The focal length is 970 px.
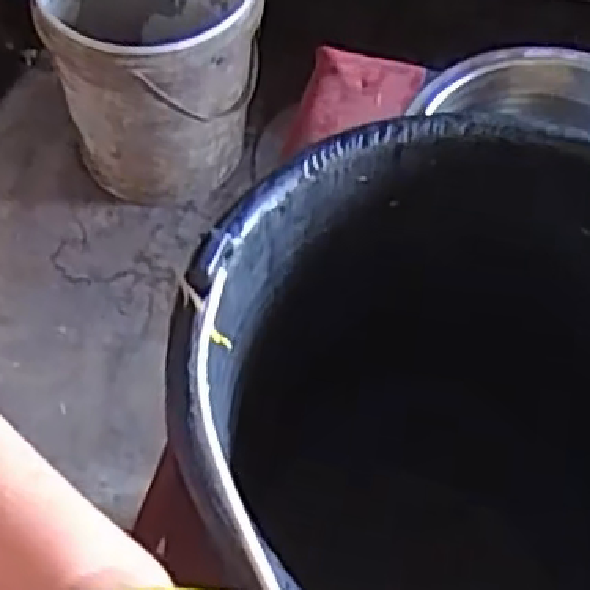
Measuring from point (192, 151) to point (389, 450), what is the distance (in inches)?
34.07

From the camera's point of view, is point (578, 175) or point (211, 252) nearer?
point (211, 252)

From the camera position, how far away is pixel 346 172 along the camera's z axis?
17.54 inches

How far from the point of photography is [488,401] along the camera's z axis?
1.783ft

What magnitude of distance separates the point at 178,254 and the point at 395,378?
0.902 metres

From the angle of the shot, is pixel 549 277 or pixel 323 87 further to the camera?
pixel 323 87

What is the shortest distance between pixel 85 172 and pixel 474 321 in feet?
3.500

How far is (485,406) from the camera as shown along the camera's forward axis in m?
0.546

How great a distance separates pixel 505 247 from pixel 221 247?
0.169 m

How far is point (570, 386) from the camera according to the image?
0.529 meters

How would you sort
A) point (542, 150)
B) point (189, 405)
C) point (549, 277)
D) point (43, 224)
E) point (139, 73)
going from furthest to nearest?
1. point (43, 224)
2. point (139, 73)
3. point (549, 277)
4. point (542, 150)
5. point (189, 405)

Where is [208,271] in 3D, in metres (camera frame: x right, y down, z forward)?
(-0.035, -0.010, 0.393)

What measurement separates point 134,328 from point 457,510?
0.883m

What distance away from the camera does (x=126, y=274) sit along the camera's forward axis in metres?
1.407

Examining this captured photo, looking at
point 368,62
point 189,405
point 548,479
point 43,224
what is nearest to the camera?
point 189,405

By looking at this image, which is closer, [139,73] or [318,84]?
[318,84]

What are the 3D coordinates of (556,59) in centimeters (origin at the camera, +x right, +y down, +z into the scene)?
(18.2, -16.4, 67.8)

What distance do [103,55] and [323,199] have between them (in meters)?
0.818

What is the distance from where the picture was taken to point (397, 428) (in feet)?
1.853

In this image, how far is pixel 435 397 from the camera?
21.65 inches

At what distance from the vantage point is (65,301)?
55.15 inches

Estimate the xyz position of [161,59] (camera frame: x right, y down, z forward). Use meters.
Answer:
(-0.166, -0.292, 1.181)

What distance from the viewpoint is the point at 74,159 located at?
149.8cm
